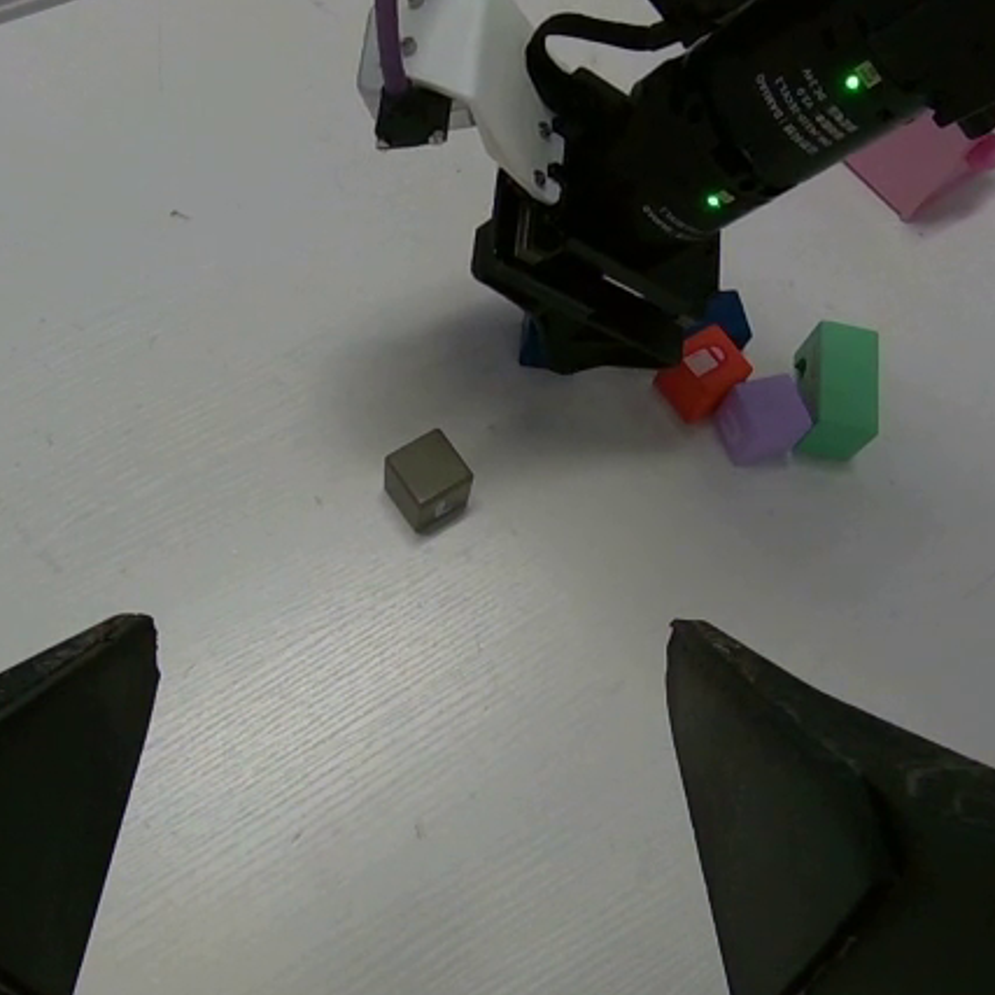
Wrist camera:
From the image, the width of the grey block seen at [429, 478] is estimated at 0.037 m.
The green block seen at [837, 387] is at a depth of 0.431 m.
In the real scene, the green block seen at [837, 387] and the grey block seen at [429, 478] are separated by 0.201 m, point to point.
